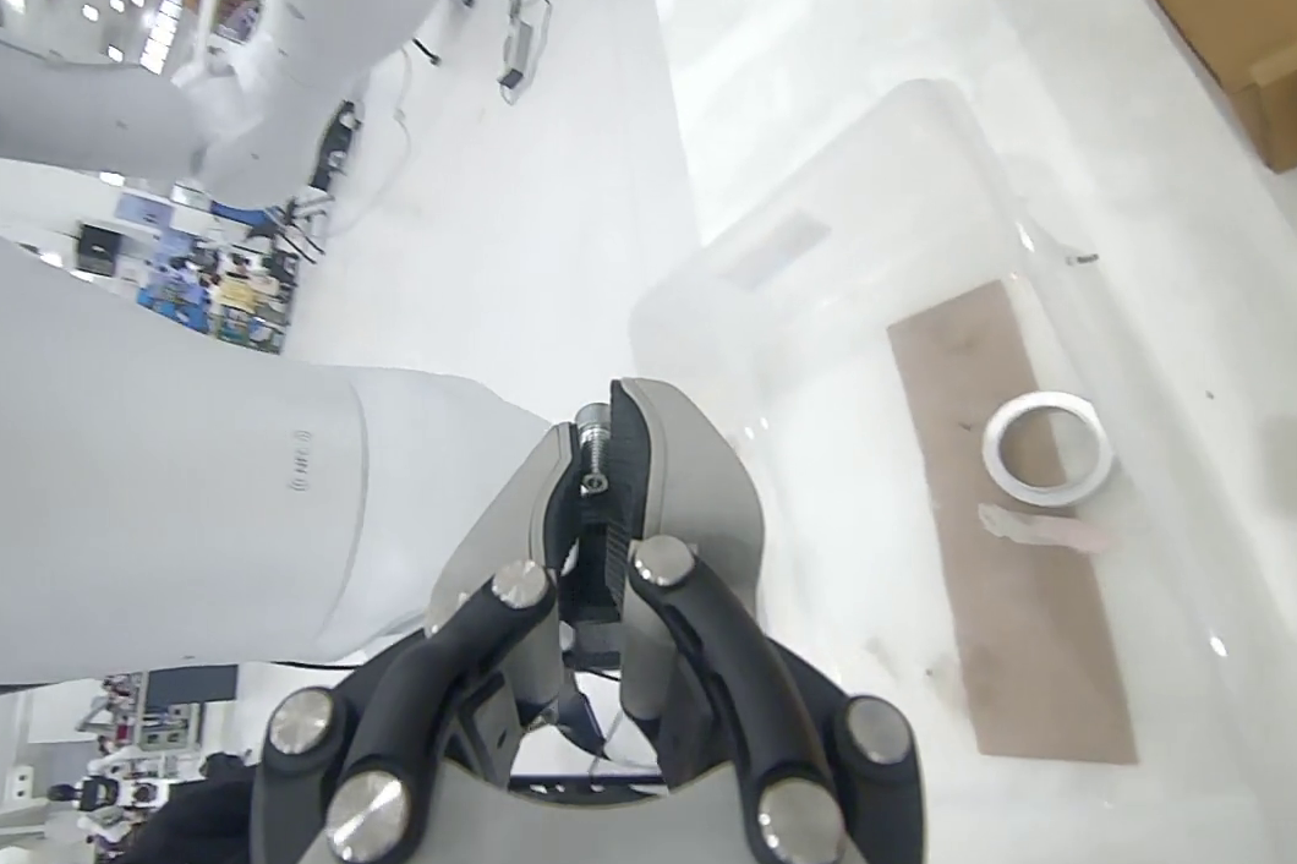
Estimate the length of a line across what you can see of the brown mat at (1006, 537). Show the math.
True span ≈ 21.5 cm
Edges: (949, 300), (1060, 760)
Span in pixels = √((1060 - 949)² + (760 - 300)²) = 473 px
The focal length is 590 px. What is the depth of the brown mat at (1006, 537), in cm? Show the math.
Depth = focal length × true span / span in pixels = 590 × 21.5 / 473 = 26.8 cm
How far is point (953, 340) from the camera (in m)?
0.30
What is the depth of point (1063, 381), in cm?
25.7
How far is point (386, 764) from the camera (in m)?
0.06
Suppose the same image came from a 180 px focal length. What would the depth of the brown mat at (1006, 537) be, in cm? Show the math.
Depth = focal length × true span / span in pixels = 180 × 21.5 / 473 = 8.2 cm
